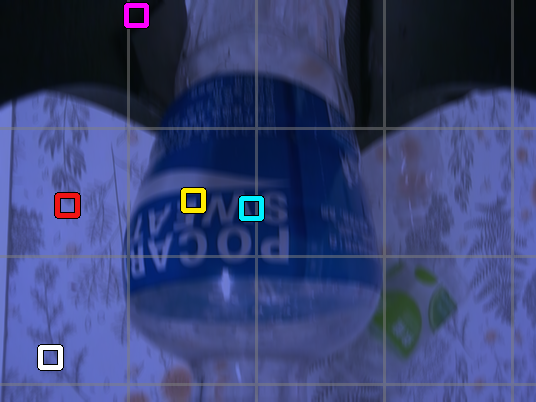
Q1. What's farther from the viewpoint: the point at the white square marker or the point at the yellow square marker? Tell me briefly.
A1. It would be the point at the white square marker.

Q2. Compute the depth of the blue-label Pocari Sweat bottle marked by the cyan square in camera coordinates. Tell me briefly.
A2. 0.059 m or so.

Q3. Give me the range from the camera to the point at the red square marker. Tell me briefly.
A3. Looks like 0.270 m.

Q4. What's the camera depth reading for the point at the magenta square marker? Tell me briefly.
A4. Roughly 0.069 m from the viewpoint.

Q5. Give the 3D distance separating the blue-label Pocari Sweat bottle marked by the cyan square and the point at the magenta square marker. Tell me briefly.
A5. roughly 0.049 m

